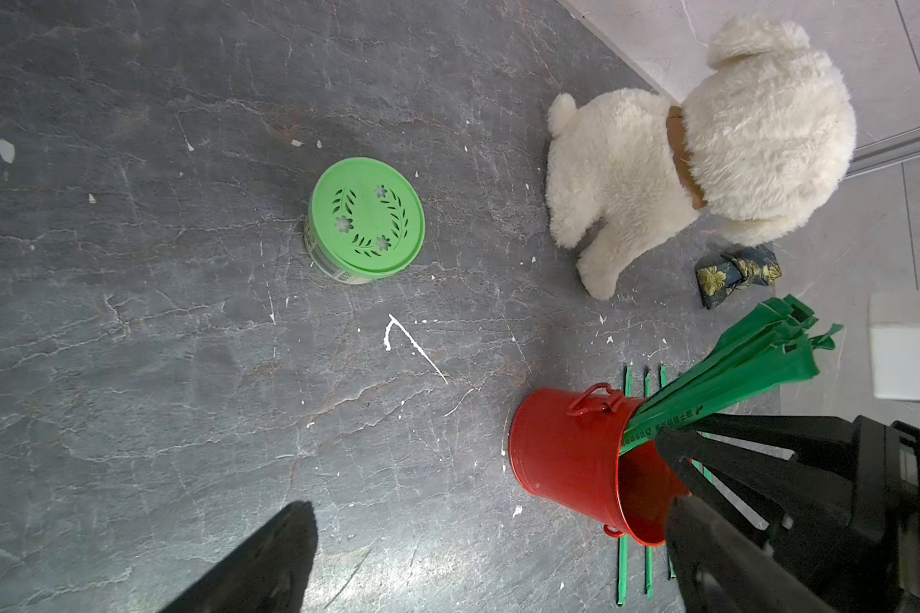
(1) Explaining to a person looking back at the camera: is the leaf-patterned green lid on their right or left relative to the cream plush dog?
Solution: right
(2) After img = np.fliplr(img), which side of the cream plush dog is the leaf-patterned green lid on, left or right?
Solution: right
